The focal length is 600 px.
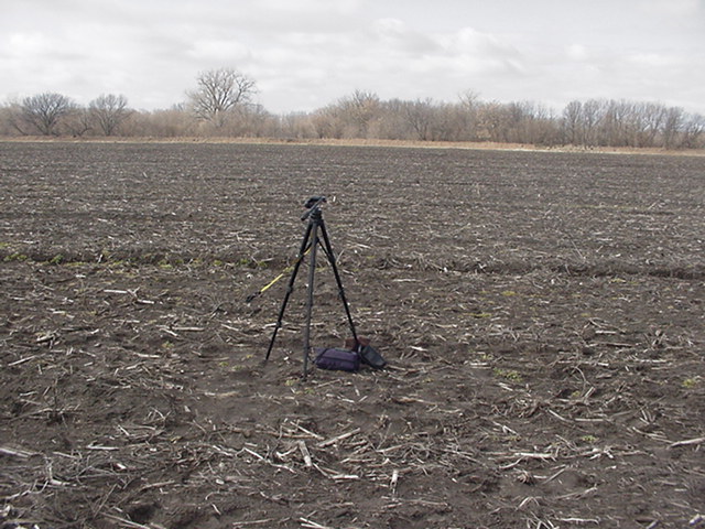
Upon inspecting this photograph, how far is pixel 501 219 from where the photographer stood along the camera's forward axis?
45.4 feet

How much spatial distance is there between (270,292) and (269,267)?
56.4 inches

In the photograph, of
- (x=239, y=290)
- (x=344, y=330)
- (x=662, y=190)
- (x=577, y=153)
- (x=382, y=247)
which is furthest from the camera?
(x=577, y=153)

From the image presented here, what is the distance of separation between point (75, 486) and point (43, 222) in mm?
9972

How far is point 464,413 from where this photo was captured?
476cm

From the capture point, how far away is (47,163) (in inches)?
1075

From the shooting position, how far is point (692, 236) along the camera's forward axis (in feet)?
40.4

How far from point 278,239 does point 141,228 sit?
2865mm

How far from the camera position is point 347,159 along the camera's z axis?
116 feet

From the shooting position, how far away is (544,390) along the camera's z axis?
5156mm

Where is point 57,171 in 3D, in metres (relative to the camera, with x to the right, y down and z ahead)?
(-11.61, -3.67, 23.50)

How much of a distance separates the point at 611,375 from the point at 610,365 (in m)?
0.23

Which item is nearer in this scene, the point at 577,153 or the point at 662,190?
the point at 662,190

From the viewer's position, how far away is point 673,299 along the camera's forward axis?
7.80m

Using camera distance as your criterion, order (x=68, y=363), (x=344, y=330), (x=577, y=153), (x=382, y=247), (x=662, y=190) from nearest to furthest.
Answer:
(x=68, y=363) → (x=344, y=330) → (x=382, y=247) → (x=662, y=190) → (x=577, y=153)

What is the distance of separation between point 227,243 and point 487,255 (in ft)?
14.8

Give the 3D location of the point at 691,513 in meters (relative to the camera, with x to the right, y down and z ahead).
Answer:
(2.05, 1.50, 3.60)

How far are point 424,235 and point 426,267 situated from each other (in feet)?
8.69

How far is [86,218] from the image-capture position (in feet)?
41.6

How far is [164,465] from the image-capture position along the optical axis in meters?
3.99

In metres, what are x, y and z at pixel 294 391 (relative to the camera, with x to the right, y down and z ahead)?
(-0.49, 1.08, 5.07)

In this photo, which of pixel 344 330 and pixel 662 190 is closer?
pixel 344 330

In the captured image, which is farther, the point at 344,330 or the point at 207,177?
the point at 207,177
